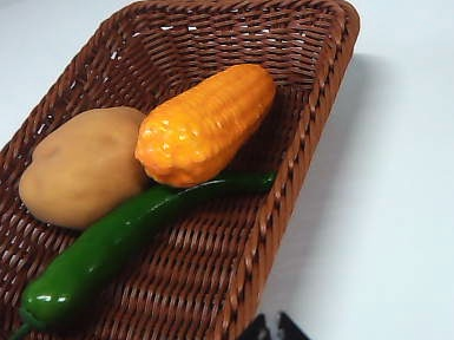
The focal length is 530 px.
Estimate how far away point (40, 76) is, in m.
0.50
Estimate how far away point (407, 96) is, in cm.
38.7
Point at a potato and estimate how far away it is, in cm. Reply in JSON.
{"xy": [83, 170], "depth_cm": 29.8}
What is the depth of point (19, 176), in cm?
32.4
